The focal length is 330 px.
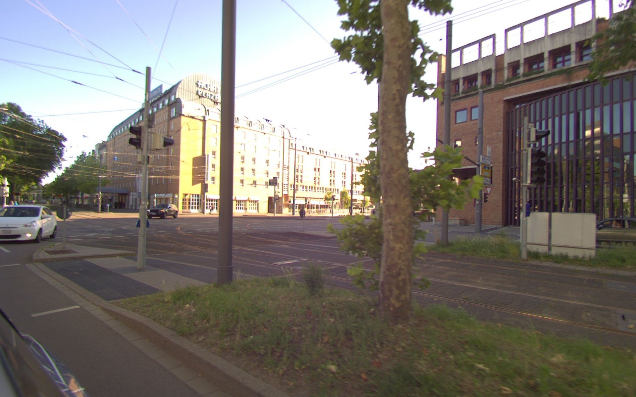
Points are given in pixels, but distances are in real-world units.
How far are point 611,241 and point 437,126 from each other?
2994cm

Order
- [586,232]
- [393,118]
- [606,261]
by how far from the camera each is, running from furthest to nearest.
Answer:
[586,232] → [606,261] → [393,118]

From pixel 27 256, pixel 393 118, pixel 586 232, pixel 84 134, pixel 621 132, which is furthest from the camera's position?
pixel 621 132

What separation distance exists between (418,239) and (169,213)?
30417mm

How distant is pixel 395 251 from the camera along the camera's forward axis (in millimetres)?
12076

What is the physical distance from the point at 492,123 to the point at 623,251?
27.5 metres

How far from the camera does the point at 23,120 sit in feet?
195

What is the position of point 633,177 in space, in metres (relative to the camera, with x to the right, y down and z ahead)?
(22.94, -1.36, 23.68)

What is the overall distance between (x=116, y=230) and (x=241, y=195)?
5894 cm

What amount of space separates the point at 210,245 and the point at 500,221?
31308 millimetres

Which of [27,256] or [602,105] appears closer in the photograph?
[27,256]

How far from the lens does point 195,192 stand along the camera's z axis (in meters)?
68.9

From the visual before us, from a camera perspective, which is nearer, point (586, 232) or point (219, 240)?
point (586, 232)

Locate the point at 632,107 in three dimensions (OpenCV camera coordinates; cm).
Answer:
(2615, -719, 2708)

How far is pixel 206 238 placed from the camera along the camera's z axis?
15.8 metres

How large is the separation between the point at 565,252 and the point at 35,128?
86.5 meters

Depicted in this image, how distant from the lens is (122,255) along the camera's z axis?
947 cm

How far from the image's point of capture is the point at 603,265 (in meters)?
9.42

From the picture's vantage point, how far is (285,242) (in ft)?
46.2

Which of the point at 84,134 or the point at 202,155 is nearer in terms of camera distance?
the point at 84,134

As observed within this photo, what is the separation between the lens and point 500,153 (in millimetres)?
33899

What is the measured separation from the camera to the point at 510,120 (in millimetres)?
33589

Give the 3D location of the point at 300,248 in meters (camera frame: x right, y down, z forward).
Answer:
(-0.49, 1.87, 12.51)
